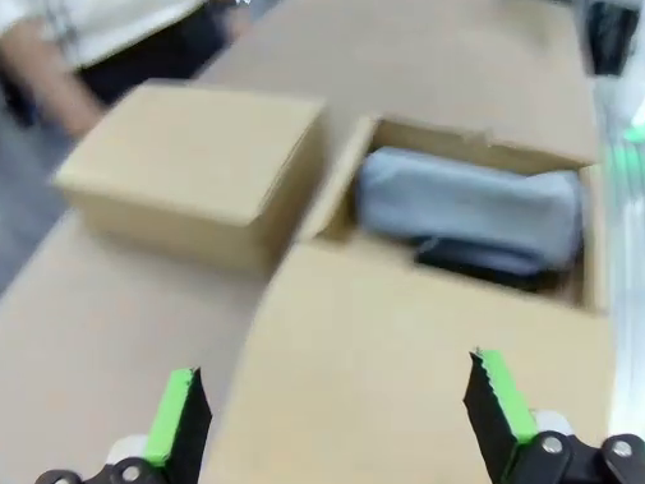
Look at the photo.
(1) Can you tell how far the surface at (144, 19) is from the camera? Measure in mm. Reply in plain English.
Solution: The range from the camera to the surface at (144, 19) is 722 mm.
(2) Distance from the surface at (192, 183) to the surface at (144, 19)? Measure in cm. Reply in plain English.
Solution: A straight line from the surface at (144, 19) to the surface at (192, 183) would be 49.3 cm long.
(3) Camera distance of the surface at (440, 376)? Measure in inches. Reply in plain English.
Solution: From where the picture was taken, the surface at (440, 376) is about 11.5 in away.
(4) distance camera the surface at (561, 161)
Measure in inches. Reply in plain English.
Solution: Looking through the camera, the surface at (561, 161) is about 17.0 in away.
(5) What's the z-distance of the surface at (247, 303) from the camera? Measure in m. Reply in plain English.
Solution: The surface at (247, 303) has a depth from the camera of 0.442 m.
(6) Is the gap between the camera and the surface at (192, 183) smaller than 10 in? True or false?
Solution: False
